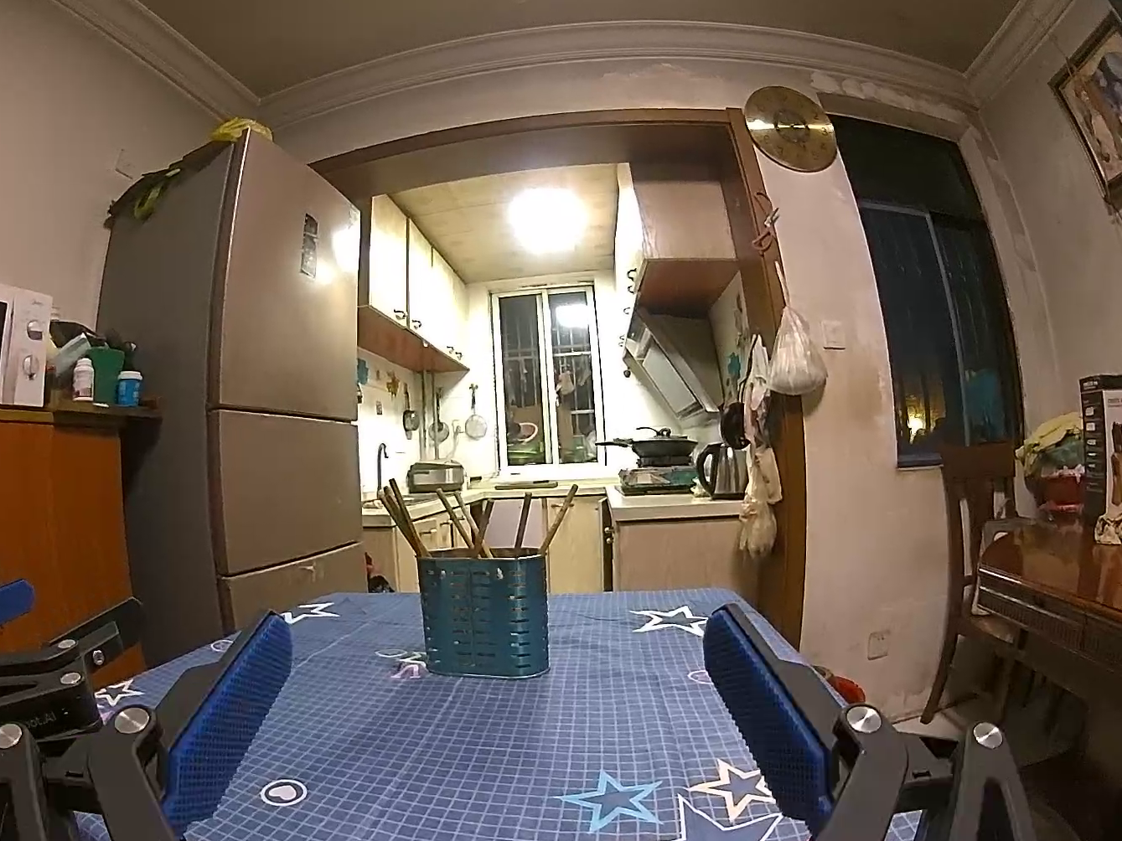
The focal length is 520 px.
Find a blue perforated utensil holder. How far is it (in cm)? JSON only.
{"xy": [485, 609], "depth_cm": 55.1}
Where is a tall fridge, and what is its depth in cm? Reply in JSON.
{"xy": [234, 296], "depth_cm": 98.7}
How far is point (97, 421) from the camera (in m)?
0.866
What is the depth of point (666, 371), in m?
2.605
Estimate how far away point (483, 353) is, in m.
3.827
